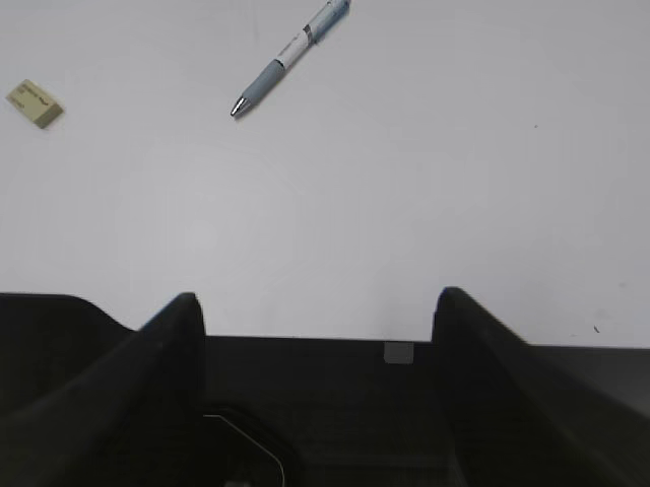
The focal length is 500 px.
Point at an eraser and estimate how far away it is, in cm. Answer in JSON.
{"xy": [33, 101], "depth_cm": 35.6}
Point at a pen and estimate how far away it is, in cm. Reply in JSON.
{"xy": [249, 96], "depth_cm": 35.9}
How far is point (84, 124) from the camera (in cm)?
36.3
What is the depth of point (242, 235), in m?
0.34
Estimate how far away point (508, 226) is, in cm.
34.1
